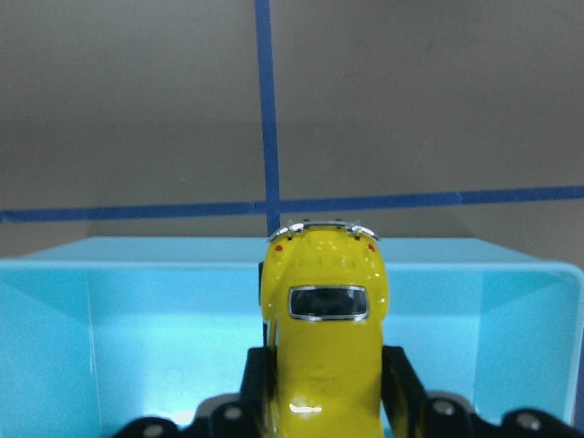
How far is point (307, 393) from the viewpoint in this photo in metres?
0.14

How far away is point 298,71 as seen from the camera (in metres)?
0.30

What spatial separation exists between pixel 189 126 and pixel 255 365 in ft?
0.69

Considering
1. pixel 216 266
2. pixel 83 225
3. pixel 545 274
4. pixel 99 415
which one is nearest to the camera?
pixel 216 266

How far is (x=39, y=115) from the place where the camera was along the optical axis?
1.000 ft

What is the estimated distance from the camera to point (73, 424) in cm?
30.7

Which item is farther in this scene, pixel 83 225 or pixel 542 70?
pixel 83 225

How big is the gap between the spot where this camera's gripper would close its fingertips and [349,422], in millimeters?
25

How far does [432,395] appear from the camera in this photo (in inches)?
4.89

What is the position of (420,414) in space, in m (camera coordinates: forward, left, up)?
(0.111, -0.032, -0.053)

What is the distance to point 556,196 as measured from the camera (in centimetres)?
30.8

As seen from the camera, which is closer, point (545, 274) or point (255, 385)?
point (255, 385)

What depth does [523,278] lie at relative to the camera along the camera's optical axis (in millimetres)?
273

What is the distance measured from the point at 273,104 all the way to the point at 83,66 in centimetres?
13.7

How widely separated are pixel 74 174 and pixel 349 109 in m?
0.21

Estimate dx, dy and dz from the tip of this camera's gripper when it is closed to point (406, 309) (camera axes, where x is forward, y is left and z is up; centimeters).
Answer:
(16.1, -7.2, -1.1)

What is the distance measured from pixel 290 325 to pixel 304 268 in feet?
0.06

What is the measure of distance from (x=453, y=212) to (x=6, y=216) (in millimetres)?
336

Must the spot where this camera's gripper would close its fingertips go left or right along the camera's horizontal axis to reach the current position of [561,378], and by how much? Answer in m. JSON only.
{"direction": "right", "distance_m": 0.141}

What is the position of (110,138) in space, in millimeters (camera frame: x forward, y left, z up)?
(307, 136, 57)

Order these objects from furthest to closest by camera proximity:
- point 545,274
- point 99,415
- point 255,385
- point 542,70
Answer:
point 99,415, point 542,70, point 545,274, point 255,385

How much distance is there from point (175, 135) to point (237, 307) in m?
0.14

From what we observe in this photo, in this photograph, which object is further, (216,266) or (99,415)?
(99,415)

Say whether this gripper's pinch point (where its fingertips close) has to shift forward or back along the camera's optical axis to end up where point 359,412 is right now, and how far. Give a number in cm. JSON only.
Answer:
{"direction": "back", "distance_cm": 2.2}

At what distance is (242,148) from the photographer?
0.31 m

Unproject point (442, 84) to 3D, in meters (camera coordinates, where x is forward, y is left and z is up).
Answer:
(0.297, -0.102, 0.093)

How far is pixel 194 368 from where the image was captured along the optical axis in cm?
33.1
